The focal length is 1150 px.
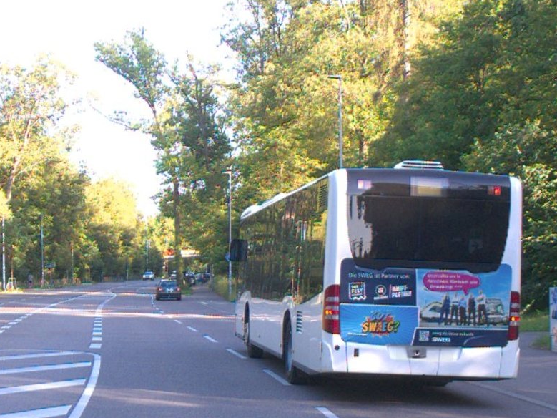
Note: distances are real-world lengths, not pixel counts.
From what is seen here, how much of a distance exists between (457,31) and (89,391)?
149ft

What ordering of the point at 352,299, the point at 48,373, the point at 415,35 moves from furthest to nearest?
1. the point at 415,35
2. the point at 48,373
3. the point at 352,299

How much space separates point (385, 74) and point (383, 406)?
2423 inches

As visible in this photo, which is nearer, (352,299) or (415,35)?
(352,299)

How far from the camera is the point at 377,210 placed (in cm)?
1385

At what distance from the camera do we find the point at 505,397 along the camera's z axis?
15.8 m

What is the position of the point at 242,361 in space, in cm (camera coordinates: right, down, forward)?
(-68, 270, 2145)

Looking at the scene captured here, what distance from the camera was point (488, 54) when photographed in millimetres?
56344

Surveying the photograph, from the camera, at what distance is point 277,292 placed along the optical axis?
770 inches

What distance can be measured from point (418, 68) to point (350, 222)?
48791mm

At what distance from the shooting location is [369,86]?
8005 cm

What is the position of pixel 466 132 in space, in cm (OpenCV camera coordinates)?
(878, -339, 5563)

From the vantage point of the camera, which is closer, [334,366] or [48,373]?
[334,366]

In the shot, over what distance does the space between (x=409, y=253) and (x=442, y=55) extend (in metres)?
47.0

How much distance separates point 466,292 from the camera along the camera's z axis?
14002mm

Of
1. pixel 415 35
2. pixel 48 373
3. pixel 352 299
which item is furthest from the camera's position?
pixel 415 35

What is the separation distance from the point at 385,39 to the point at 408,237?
59.0m

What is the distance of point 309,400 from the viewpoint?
14.8 meters

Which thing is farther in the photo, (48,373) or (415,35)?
(415,35)

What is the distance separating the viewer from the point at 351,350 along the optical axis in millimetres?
13784

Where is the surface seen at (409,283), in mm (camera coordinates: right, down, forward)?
(1549, 846, 13940)

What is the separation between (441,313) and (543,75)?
32.2m

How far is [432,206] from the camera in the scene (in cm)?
1390
